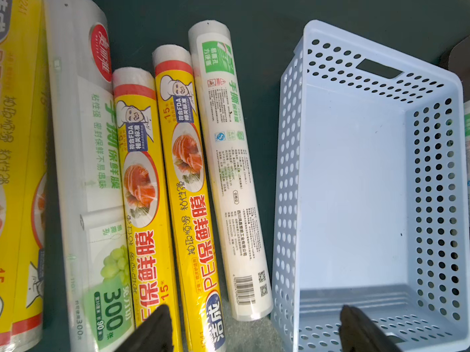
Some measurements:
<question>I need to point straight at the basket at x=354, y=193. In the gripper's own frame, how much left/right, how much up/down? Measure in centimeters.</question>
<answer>Move 13.9 centimeters right and 6.0 centimeters down.</answer>
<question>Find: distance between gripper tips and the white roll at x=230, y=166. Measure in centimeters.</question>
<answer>The white roll at x=230, y=166 is 15.9 centimeters away.</answer>
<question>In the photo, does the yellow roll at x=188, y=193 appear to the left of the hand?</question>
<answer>yes</answer>
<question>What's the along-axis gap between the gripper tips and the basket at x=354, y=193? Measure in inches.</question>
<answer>About 9.0 inches along the axis.</answer>
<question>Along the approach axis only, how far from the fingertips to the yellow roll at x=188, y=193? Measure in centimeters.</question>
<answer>Around 13.5 centimeters to go.</answer>
